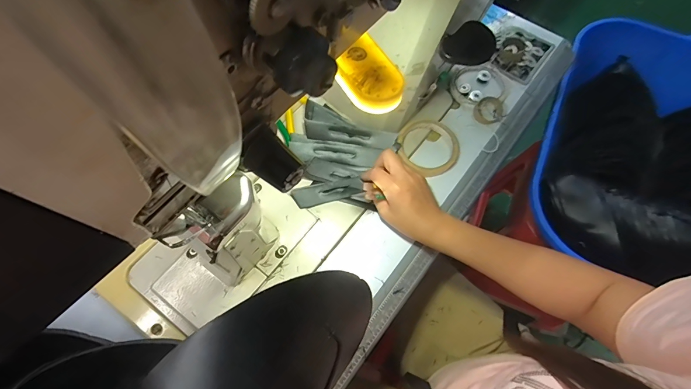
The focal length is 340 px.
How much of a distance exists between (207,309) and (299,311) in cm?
16.5

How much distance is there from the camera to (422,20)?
1.025ft

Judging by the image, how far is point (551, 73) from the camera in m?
0.59

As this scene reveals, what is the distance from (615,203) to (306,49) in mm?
664

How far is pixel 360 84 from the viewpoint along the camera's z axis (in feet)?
0.66

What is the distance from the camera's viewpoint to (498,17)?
0.63 meters

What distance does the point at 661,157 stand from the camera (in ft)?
2.16

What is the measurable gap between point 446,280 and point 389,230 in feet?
0.58

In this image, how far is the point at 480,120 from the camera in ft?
1.75

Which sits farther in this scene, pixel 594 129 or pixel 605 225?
pixel 594 129

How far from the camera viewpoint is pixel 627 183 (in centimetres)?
60.7

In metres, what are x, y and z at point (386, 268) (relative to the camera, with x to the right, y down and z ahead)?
(0.055, 0.099, 0.451)

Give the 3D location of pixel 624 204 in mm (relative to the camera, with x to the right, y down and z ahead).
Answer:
(470, 18, 573)

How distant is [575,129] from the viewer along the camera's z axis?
66.3 centimetres

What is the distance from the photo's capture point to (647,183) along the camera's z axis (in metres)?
0.62

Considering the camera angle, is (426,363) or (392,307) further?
(426,363)

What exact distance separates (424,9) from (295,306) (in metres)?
0.29

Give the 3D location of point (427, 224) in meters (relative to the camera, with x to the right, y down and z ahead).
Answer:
(0.102, 0.038, 0.425)

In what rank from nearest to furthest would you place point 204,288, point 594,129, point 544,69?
1. point 204,288
2. point 544,69
3. point 594,129

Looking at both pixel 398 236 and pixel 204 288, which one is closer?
pixel 204 288

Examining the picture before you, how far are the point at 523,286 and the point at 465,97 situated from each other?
30.1cm

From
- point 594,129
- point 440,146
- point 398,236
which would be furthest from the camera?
point 594,129

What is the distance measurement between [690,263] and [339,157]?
56.5cm
